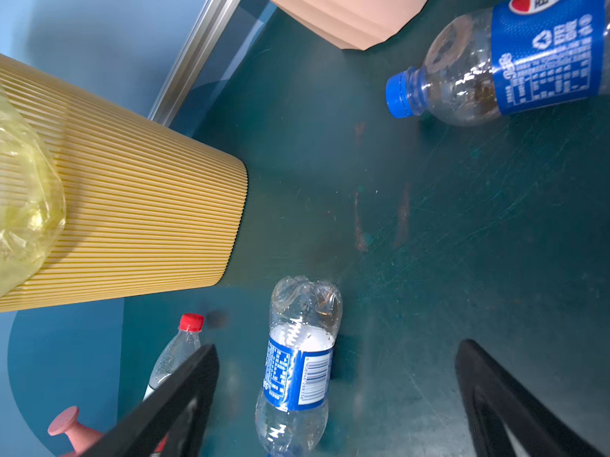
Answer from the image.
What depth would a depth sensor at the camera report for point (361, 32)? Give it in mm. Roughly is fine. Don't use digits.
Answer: two hundred twenty millimetres
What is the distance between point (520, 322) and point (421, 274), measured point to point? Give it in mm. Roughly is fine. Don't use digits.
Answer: sixty-four millimetres
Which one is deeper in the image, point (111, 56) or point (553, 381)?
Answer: point (111, 56)
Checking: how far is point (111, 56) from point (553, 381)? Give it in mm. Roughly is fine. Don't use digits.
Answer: six hundred twenty-seven millimetres
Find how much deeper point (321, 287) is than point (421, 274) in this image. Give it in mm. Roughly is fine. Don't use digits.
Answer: thirty-four millimetres
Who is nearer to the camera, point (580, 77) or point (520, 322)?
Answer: point (580, 77)
